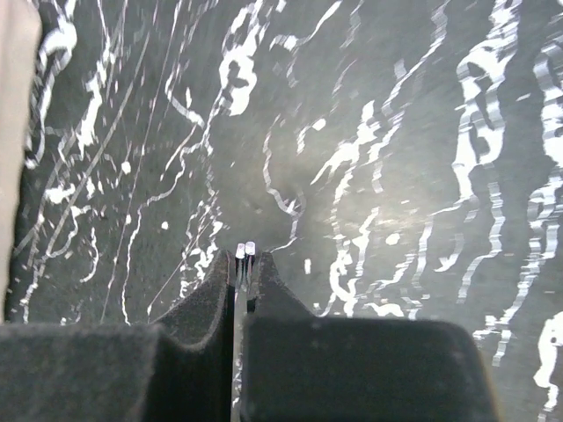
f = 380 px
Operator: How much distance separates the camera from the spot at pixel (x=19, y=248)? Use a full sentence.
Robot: Judging by eye, the spot at pixel (x=19, y=248) is 26.7 centimetres from the camera.
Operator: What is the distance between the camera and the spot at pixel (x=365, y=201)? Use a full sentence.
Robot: The distance between the camera and the spot at pixel (x=365, y=201) comes out to 25.7 centimetres.
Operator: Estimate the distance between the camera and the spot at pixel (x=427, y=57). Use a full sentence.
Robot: From the lens, the spot at pixel (x=427, y=57) is about 25.2 centimetres away.
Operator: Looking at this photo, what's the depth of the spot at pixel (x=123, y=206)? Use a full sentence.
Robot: Judging by eye, the spot at pixel (x=123, y=206) is 26.4 centimetres from the camera.
